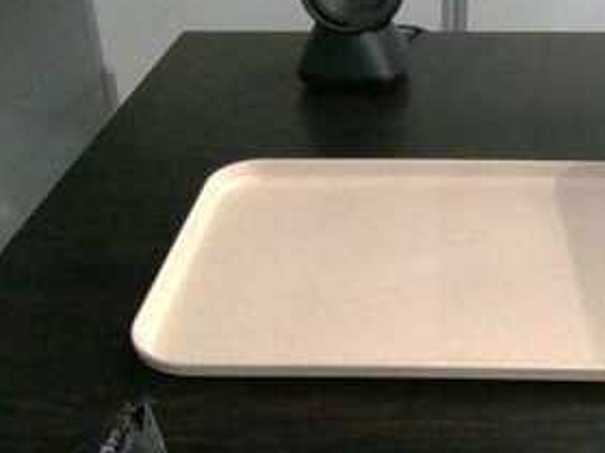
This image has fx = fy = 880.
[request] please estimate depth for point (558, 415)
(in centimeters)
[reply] 39.6 cm.
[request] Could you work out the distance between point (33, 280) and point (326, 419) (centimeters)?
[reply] 21.5 cm.
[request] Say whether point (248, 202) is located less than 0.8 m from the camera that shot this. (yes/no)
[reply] Yes.
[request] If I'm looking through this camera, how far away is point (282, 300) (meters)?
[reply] 0.492 m.
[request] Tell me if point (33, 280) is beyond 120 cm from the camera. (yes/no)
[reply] No.
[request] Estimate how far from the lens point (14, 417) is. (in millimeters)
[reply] 434 mm.
